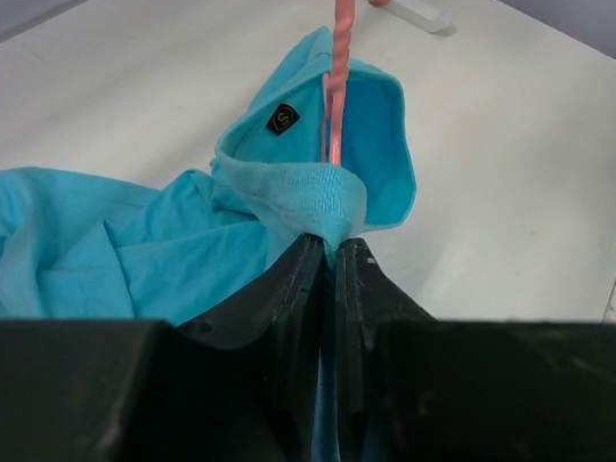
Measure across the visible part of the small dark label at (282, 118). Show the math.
True size ≈ 1.4 cm
Edges: (271, 130), (293, 108)
Apparent size = √((293 - 271)² + (130 - 108)²) = 31 px
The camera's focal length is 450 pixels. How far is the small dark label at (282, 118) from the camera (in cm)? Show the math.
Depth = focal length × true size / apparent size = 450 × 1.4 / 31 = 20.3 cm
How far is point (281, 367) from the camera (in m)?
0.074
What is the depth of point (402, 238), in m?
0.439
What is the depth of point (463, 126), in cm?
53.5
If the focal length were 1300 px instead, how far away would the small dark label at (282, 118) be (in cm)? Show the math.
Depth = focal length × true size / apparent size = 1300 × 1.4 / 31 = 58.7 cm
